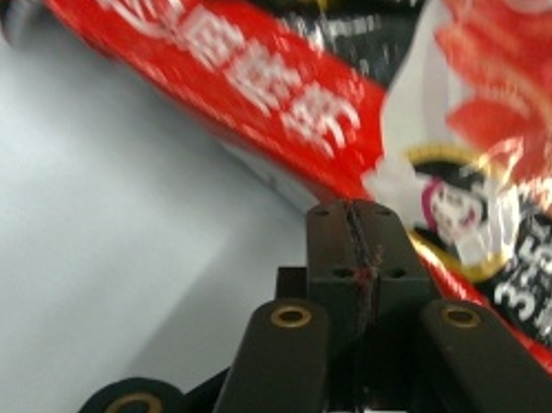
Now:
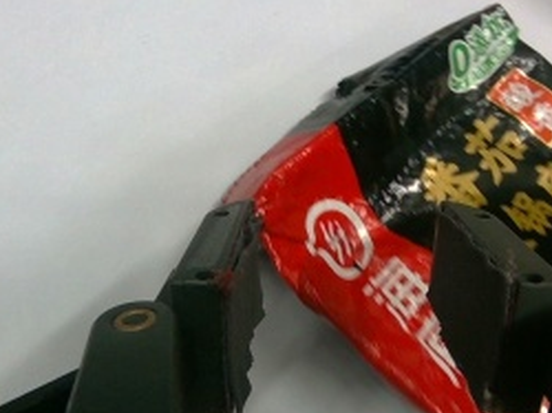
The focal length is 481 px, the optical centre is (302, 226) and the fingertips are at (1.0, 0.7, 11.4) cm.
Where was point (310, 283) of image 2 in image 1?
[97, 29]
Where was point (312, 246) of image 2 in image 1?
out of view
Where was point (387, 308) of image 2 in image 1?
[193, 52]
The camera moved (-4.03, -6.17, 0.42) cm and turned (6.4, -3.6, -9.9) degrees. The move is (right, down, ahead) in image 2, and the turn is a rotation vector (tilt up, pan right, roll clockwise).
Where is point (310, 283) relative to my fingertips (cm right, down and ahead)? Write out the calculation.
Match in image 1: (97, 29)
Lens distortion: small
Without the rotation = (97, 29) rotated by (-6.4, 3.6, 9.9) degrees = (169, 65)
Disparity in y = 65 - 283 = -218 px
Pixels from centre = 65 - 226 = -161 px
Depth = (focal length * move down - pixels from centre * move ahead) / disparity = (481 * (-6.17) - (-161) * 0.42) / (-218) = (-2967.77 - (-67.62)) / (-218) = -2900.15 / (-218) = 13.3 cm
Right of the camera = (x - centre x) * depth / focal length = (310 - 302) * 13.3 / 481 = 0.2 cm
Down from the camera = (y - centre y) * depth / focal length = (283 - 226) * 13.3 / 481 = 1.6 cm
Offset = (right, down, depth) - fingertips = (0.2, 1.6, 13.3) - (1.0, 0.7, 11.4) = (-0.8, 0.9, 1.9) cm
Between the fingers? no
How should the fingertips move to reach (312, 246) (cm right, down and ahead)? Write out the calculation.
Match in image 1: out of view, so can't triangulate
Estimated depth ≈ 13.8 cm
Right of the camera = (x - centre x) * depth / focal length = (312 - 302) * 13.8 / 481 = 0.3 cm
Down from the camera = (y - centre y) * depth / focal length = (246 - 226) * 13.8 / 481 = 0.6 cm
Offset = (right, down, depth) - fingertips = (0.3, 0.6, 13.8) - (1.0, 0.7, 11.4) = (-0.7, -0.1, 2.4) cm
Between the fingers? no
